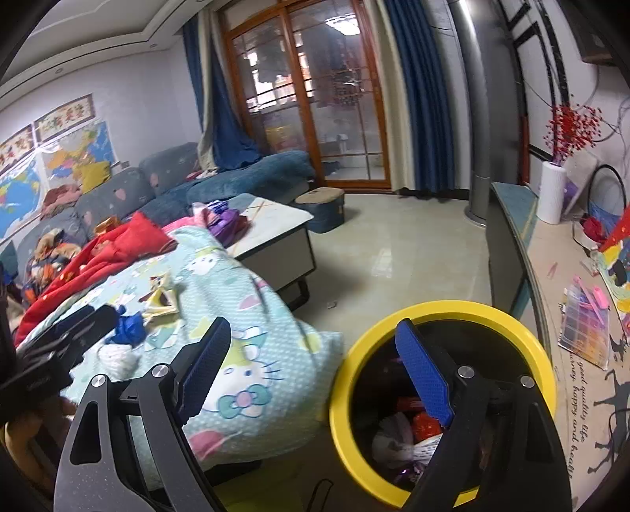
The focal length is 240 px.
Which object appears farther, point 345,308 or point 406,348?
point 345,308

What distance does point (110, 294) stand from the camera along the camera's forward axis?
406 millimetres

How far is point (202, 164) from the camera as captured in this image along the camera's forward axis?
2.302 meters

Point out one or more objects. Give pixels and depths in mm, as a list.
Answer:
- wrappers (161, 301): 317 mm
- blue glove (129, 329): 260 mm
- bin (354, 374): 249 mm
- bedspread (252, 315): 281 mm

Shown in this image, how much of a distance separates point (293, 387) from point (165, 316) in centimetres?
23.9

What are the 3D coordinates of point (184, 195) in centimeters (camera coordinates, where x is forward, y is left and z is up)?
(206.7, 126.0, 61.9)

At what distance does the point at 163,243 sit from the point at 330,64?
226.2 cm

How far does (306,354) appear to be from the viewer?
0.227 metres

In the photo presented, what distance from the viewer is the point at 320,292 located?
1.150 meters

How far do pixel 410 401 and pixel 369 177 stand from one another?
7.252 ft

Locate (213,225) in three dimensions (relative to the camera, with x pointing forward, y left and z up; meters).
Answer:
(0.786, 0.348, 0.115)

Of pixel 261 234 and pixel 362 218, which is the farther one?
pixel 362 218

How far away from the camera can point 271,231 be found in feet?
2.773

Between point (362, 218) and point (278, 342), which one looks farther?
point (362, 218)

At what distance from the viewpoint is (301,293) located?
3.595 feet

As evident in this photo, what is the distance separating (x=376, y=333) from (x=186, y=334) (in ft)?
0.803

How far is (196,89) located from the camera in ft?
6.764

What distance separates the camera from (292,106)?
2.158m
